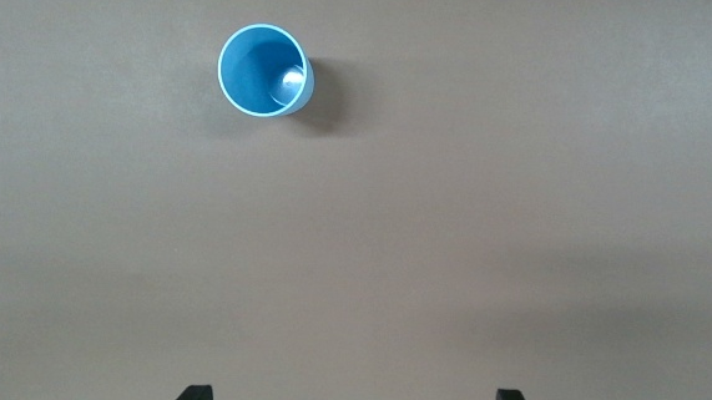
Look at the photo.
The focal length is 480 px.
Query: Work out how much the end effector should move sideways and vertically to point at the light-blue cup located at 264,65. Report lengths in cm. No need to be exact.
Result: 12 centimeters to the left / 19 centimeters up
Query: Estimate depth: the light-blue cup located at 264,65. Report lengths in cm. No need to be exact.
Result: approximately 51 centimeters
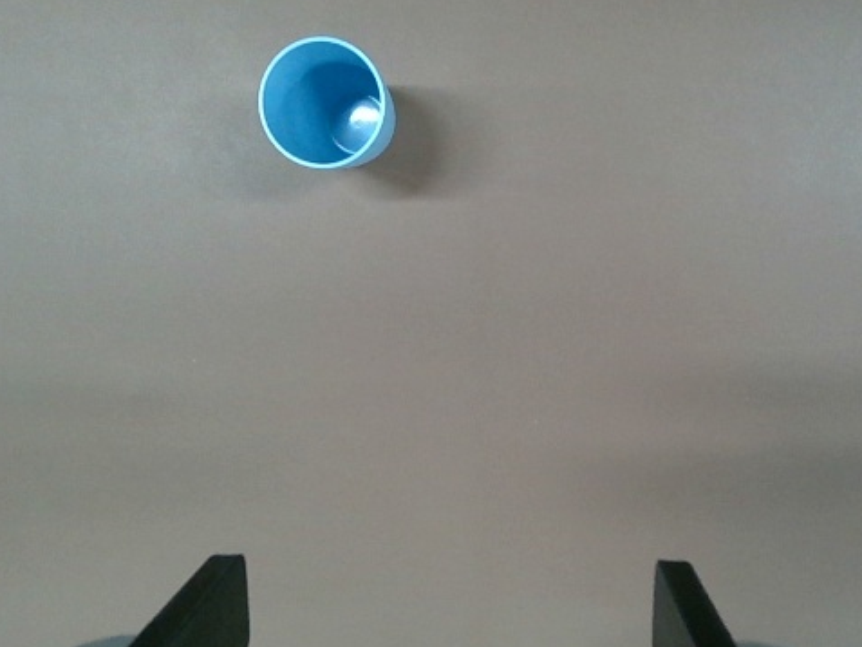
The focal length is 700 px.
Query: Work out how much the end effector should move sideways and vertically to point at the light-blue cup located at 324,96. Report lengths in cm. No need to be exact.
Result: 12 centimeters to the left / 18 centimeters up
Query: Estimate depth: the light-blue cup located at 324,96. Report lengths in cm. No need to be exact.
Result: approximately 51 centimeters
